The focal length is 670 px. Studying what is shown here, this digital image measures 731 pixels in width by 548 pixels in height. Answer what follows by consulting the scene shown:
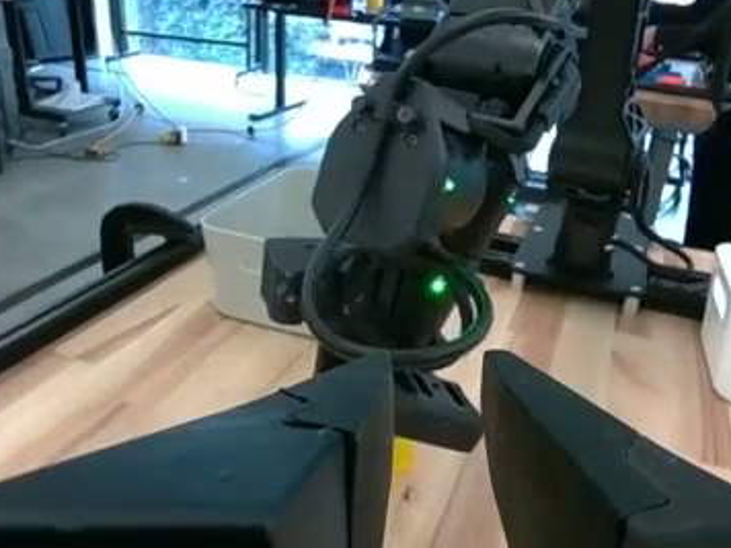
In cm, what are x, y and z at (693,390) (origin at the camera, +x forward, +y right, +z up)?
(50.4, 25.0, -8.9)

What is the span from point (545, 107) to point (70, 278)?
7.888 feet

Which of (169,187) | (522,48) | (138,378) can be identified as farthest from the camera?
(169,187)

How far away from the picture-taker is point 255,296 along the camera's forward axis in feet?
1.774

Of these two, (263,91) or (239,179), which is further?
(263,91)

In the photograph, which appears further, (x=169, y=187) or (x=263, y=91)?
(x=263, y=91)

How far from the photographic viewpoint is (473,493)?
0.394m

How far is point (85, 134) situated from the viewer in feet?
12.853

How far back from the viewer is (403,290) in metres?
0.306

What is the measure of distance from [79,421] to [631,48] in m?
0.492

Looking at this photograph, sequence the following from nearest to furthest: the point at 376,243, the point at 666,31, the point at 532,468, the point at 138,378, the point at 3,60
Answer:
the point at 532,468
the point at 376,243
the point at 138,378
the point at 666,31
the point at 3,60

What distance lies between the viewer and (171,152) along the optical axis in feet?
12.640

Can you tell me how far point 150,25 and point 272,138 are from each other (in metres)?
1.386

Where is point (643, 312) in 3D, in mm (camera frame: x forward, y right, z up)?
(615, 259, -36)

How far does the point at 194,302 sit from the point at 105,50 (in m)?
4.796

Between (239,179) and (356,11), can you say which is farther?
(356,11)

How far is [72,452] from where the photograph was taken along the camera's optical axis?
1.327 feet

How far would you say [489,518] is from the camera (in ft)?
1.240

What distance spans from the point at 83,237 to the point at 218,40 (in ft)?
7.695

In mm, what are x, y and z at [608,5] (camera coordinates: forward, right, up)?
(512, 190, 210)

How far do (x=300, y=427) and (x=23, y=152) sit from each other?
4.126m

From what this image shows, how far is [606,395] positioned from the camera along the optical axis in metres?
0.494

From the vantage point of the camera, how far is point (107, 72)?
4870mm
